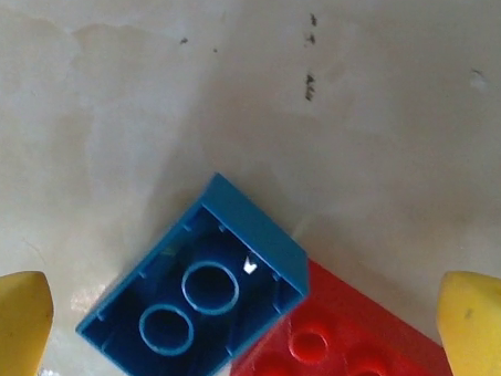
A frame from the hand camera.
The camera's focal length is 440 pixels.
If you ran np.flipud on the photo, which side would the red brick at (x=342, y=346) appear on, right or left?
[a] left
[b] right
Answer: b
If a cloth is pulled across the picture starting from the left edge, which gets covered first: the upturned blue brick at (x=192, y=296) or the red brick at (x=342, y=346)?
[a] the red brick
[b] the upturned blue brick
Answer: b
